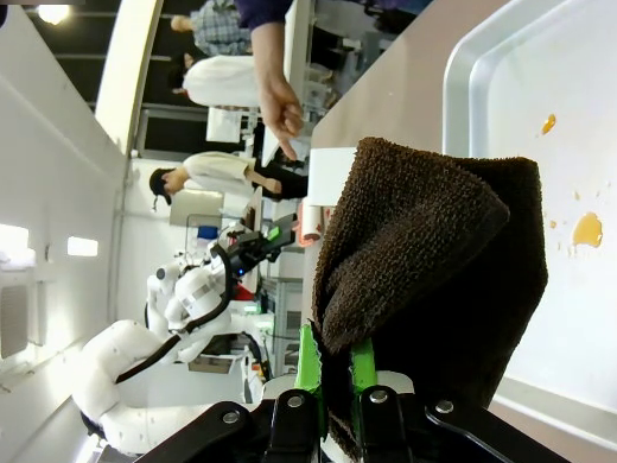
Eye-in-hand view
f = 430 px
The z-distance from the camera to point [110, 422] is 33 inches.
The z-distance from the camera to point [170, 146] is 248 inches.
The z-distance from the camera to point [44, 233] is 126 inches.
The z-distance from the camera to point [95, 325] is 187 inches.
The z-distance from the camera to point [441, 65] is 20 inches.
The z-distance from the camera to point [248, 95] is 156 inches.
